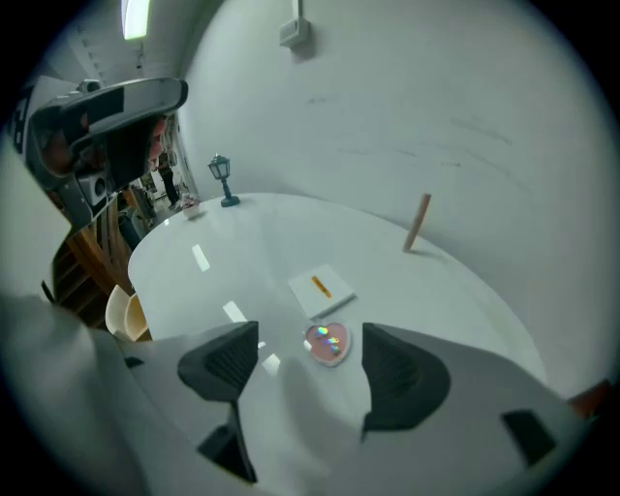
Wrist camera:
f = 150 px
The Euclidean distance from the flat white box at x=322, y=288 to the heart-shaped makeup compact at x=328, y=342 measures 7.1 centimetres.
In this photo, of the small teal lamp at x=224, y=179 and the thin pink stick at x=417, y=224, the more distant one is the small teal lamp.
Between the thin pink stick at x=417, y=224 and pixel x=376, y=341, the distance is 23.1 centimetres.
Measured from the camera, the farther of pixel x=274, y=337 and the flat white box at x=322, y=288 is the flat white box at x=322, y=288.
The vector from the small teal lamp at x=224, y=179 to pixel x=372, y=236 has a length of 52.2 centimetres.
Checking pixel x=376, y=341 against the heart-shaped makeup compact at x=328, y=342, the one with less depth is pixel x=376, y=341.
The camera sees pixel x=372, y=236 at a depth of 30.8 centimetres.
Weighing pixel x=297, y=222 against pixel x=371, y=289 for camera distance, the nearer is pixel x=371, y=289.
